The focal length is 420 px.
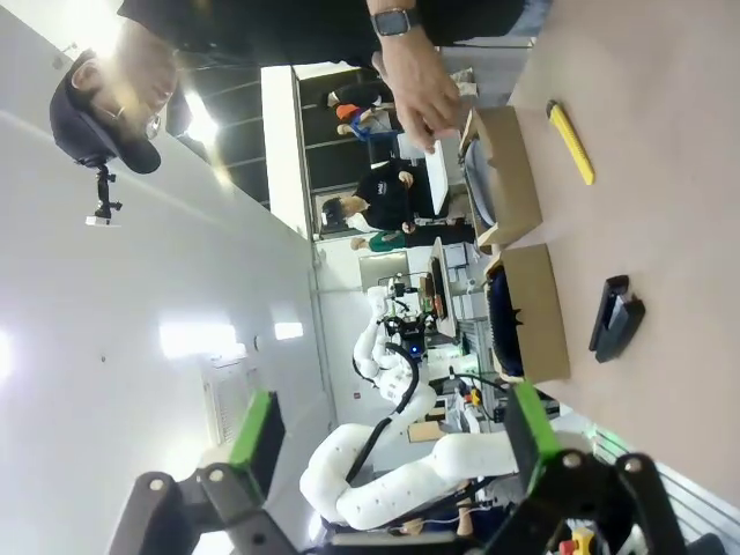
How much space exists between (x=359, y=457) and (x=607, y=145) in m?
0.938

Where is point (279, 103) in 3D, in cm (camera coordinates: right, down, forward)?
(-121.4, -243.9, 512.3)

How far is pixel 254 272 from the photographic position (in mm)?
3867

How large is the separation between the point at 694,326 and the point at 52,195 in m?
2.231

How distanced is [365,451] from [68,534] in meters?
1.408

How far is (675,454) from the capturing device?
334mm

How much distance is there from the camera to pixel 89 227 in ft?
5.884

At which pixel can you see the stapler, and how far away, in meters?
(613,318), 0.436 meters

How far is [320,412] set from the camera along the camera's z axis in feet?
15.836

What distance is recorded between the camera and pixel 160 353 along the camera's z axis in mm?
2233

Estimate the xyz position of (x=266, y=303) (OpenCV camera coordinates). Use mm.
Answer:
(-1009, 175, 3971)

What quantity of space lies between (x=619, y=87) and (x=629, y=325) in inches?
10.47

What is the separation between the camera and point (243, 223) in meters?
3.814

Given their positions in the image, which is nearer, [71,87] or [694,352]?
[694,352]

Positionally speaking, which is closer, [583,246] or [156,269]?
[583,246]

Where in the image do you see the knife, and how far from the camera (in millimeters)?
[571, 142], 491 millimeters

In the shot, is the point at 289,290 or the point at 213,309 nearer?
the point at 213,309

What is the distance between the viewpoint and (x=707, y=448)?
280 mm

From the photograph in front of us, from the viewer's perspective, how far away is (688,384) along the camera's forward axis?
31.8cm
